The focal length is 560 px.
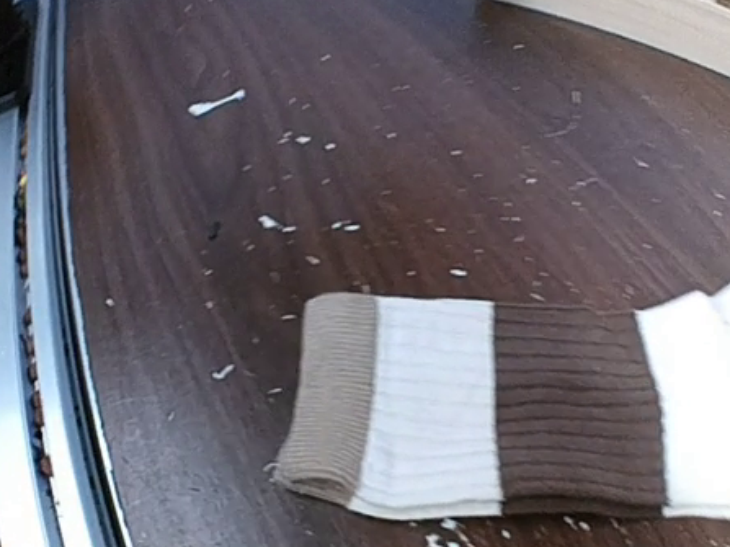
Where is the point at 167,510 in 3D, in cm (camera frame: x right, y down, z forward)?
(-6.8, 8.0, 17.0)

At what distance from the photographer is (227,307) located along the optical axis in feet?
0.72

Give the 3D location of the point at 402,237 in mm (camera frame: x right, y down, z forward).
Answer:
(16, -15, 239)

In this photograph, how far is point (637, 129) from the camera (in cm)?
28.8

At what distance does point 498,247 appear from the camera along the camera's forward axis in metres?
0.23

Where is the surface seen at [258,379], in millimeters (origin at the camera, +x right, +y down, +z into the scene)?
(-39, 39, 200)

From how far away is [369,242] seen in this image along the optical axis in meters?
0.24

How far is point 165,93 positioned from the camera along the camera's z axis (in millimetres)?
311

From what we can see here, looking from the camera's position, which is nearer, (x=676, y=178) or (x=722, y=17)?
(x=676, y=178)

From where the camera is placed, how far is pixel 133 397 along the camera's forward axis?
7.69 inches

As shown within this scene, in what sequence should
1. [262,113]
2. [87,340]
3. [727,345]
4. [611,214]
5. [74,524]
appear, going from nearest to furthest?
[74,524]
[727,345]
[87,340]
[611,214]
[262,113]

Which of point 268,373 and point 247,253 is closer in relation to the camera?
point 268,373

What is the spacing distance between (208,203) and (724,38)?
1.179 ft

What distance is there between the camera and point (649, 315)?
0.20 metres

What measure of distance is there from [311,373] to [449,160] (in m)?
0.13

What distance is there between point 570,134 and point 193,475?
24.8cm

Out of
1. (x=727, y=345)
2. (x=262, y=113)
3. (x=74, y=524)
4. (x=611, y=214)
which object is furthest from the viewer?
(x=262, y=113)

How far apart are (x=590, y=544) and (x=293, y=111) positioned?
0.25 metres

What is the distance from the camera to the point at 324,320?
19.9 centimetres

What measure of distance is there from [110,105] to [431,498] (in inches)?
11.35

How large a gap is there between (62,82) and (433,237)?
28.0cm

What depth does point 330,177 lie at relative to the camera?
0.26 metres

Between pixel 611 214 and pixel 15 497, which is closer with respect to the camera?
pixel 15 497
